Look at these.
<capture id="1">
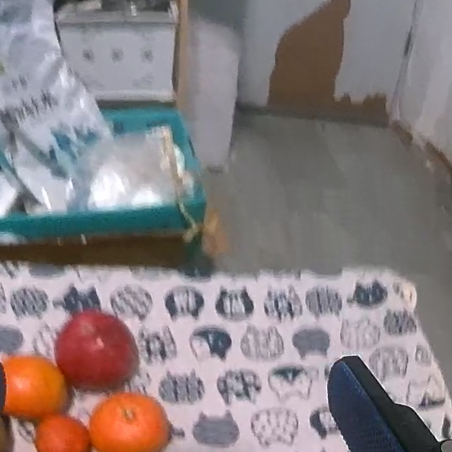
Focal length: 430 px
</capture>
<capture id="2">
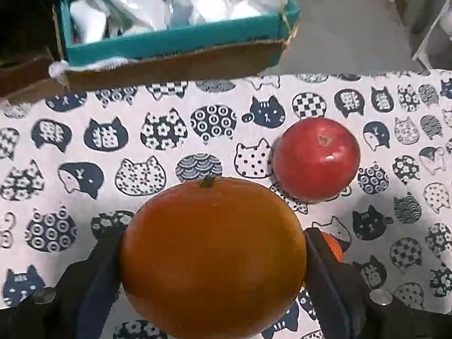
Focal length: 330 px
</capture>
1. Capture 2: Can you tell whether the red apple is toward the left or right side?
right
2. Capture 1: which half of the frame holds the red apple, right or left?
left
